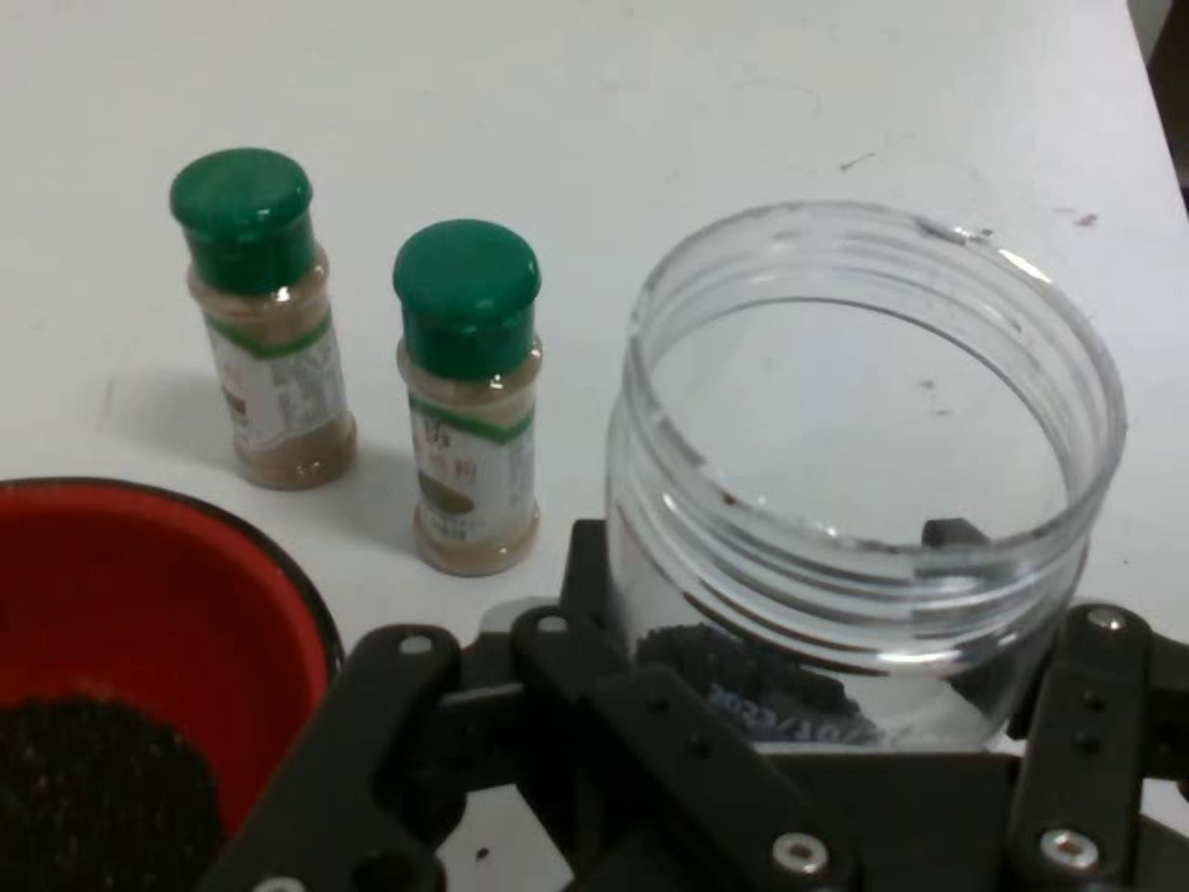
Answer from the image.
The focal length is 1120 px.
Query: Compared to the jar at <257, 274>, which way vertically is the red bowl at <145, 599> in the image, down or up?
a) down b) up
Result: a)
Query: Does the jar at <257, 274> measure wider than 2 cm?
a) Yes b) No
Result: a)
